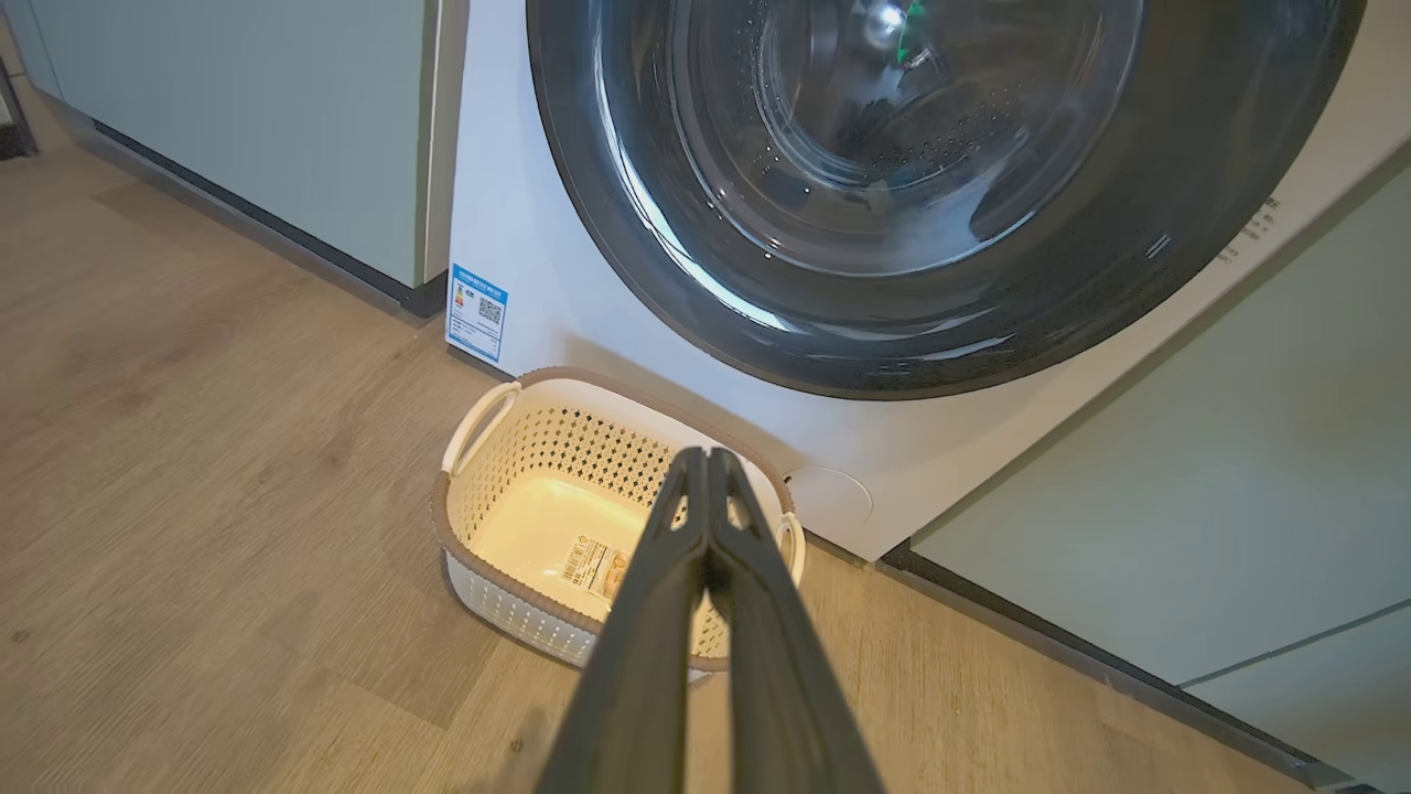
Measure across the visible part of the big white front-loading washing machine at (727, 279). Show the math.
Physical size: about 68.9 cm
Edge pixels: (451, 279), (1239, 279)
Size in the image = 1239 - 451 = 788 px
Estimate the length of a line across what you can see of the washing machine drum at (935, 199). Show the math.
Physical size: about 46.1 cm
Edge pixels: (572, 199), (1264, 199)
Size in the image = 1264 - 572 = 692 px
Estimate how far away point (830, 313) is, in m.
0.452
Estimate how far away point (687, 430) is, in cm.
55.9
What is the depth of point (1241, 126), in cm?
28.2
